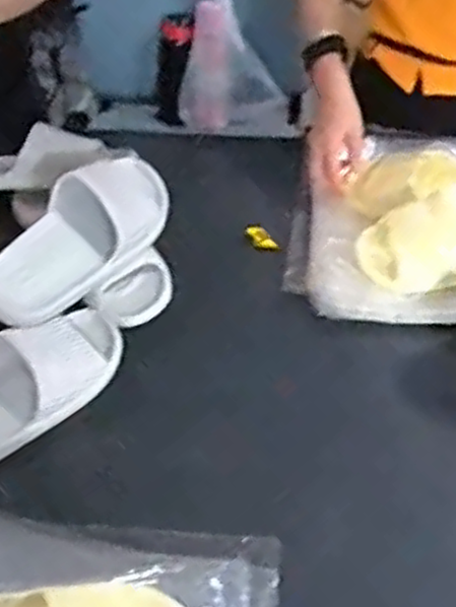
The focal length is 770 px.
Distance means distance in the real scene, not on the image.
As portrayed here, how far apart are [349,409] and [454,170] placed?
0.31 meters

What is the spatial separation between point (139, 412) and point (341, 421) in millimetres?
234

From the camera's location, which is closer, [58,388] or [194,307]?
[58,388]

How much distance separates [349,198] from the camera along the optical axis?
3.407 ft

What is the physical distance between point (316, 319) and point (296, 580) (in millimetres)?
311

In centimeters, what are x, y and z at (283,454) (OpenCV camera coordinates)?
(6.5, 17.5, 87.7)

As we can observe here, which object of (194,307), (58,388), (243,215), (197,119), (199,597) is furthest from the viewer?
(197,119)

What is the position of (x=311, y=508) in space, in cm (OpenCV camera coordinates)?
(9.8, 24.1, 88.3)

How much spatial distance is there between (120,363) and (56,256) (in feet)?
0.46

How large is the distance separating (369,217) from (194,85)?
0.76 meters

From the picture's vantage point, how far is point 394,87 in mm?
1023

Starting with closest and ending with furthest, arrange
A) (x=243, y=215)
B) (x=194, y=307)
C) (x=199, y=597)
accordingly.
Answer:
(x=199, y=597) < (x=194, y=307) < (x=243, y=215)

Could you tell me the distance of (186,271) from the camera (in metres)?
0.96

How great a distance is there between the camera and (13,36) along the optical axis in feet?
4.26

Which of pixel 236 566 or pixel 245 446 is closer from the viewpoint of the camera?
pixel 236 566

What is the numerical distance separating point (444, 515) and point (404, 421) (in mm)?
118

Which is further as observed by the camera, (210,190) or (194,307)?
(210,190)

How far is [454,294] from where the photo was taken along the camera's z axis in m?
0.88

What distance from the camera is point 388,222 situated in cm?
92.4

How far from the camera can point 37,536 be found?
0.74m

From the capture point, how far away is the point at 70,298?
34.44 inches

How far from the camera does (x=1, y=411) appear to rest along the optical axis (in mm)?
818

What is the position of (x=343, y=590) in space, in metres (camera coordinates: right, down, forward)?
(0.136, 0.338, 0.877)
